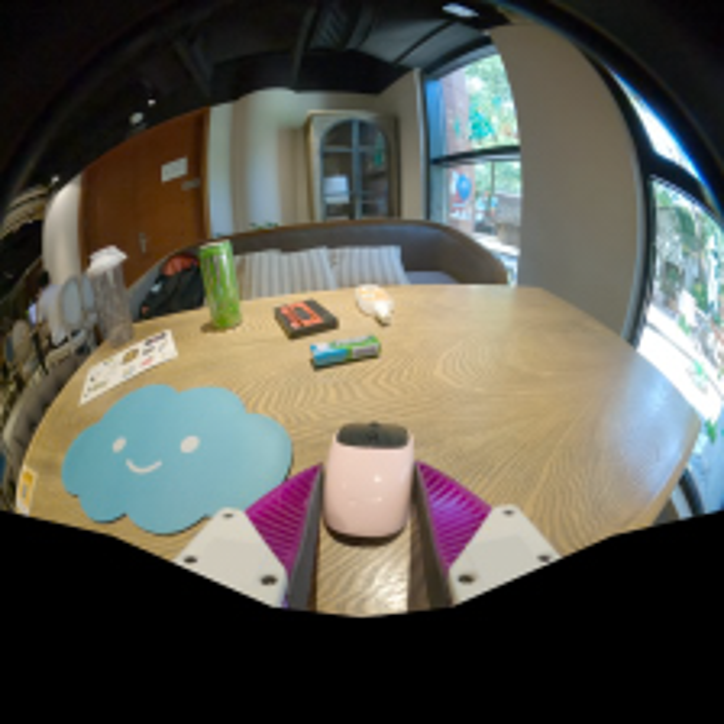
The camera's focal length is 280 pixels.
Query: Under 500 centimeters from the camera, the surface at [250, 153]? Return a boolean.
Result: True
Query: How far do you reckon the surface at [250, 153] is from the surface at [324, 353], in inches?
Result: 114.2 inches.
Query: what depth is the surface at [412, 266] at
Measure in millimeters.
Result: 1460 millimeters.
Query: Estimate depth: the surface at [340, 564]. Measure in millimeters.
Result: 144 millimeters.
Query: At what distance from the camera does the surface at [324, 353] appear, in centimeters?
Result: 33.5 centimeters.
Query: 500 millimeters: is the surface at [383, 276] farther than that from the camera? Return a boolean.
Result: True
